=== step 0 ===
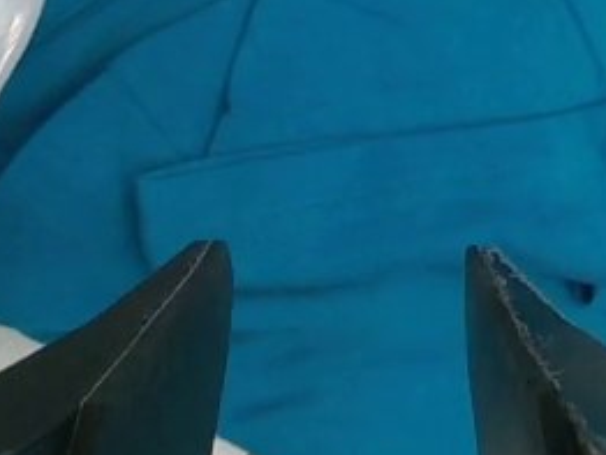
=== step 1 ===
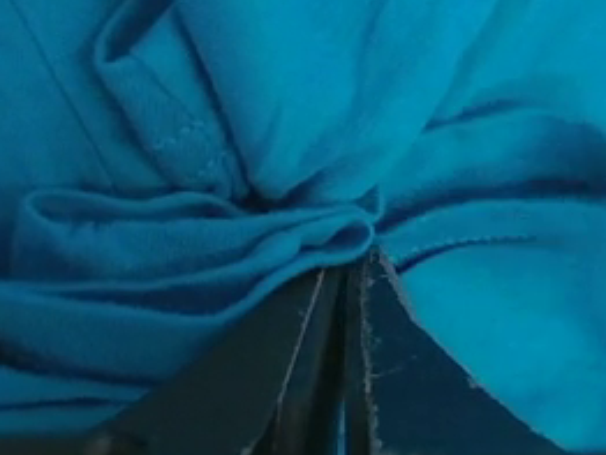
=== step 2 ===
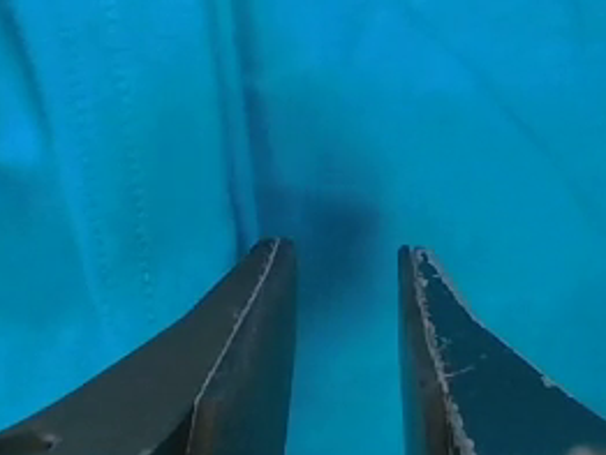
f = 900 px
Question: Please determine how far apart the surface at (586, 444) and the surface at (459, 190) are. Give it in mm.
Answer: 97 mm

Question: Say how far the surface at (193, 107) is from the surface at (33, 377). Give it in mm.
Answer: 61 mm

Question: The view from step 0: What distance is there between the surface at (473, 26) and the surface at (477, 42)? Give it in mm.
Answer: 5 mm

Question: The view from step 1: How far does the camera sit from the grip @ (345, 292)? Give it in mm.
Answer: 122 mm

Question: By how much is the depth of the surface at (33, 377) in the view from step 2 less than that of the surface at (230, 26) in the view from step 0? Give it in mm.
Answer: 70 mm

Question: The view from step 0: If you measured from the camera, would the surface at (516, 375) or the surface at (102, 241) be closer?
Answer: the surface at (516, 375)

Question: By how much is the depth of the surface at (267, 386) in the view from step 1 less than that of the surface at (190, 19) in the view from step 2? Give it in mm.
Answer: 62 mm

